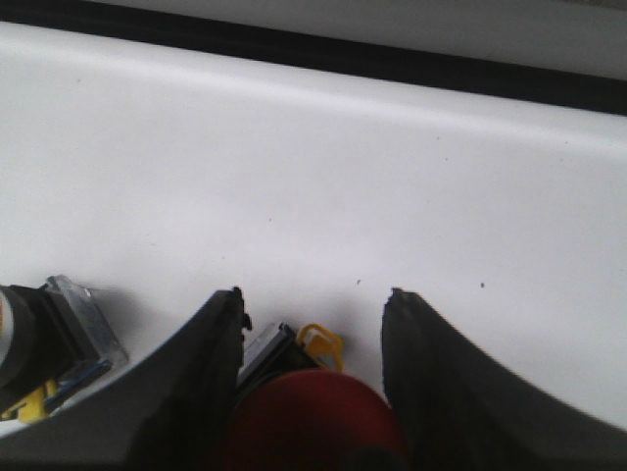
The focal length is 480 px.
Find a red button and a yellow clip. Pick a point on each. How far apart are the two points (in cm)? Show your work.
Red button: at (309, 417), depth: about 10.2 cm
Yellow clip: at (322, 343), depth: about 16.7 cm
Gap across the image: about 0.5 cm
Depth gap = 16.7 - 10.2 = 6.5 cm
Straight-line distance = sqrt(gap across the image^2 + depth gap^2) = sqrt(0.5^2 + 6.5^2) = 6.5 cm
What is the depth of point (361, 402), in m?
0.106
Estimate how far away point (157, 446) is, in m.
0.067
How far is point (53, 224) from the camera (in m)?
0.184
